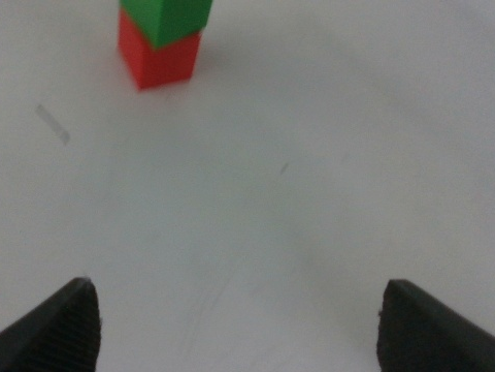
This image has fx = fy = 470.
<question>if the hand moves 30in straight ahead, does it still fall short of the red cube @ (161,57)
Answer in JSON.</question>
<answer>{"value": false}</answer>
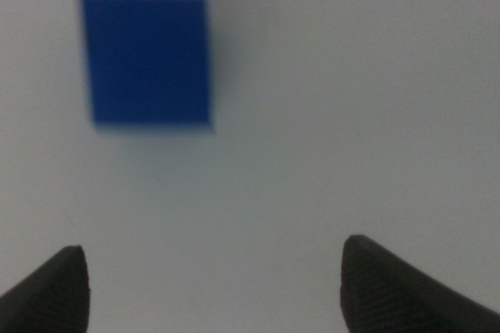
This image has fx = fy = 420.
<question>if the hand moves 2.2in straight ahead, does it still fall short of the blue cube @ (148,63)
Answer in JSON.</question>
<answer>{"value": true}</answer>
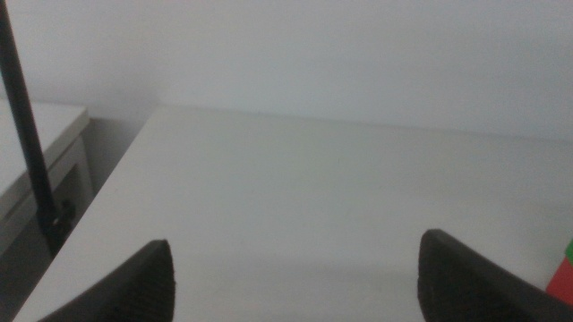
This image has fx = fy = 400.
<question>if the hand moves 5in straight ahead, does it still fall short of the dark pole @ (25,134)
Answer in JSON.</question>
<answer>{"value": true}</answer>
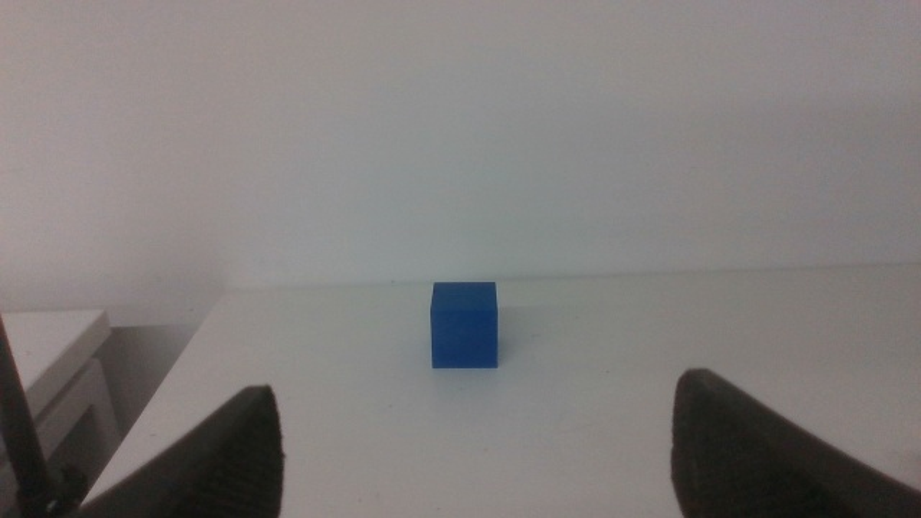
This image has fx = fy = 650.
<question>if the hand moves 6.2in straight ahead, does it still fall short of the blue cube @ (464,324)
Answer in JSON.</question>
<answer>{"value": true}</answer>
